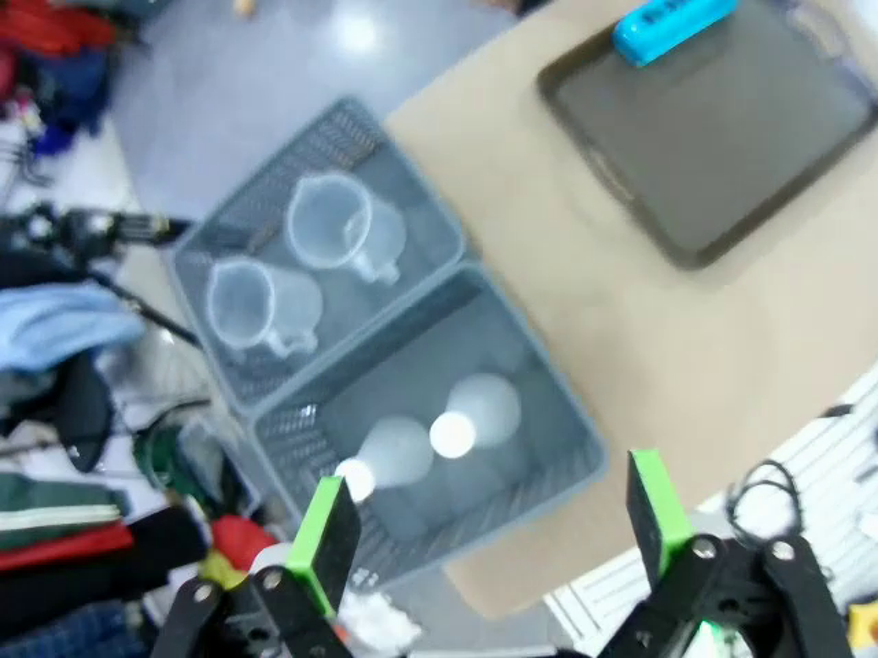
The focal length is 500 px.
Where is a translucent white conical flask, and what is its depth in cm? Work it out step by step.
Pixel: (394, 458)
Endpoints: (368, 434), (403, 484)
Size in the image = sqrt((403 - 368)**2 + (484 - 434)**2) = 61 px
Actual size ~ 6.2 cm
Depth = focal length * actual size / size in the image = 500 * 6.2 / 61 = 50.8 cm
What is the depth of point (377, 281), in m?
0.589
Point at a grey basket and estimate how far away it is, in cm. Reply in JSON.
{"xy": [346, 140], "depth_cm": 53.4}
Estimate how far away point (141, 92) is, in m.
1.946
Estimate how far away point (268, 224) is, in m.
0.594
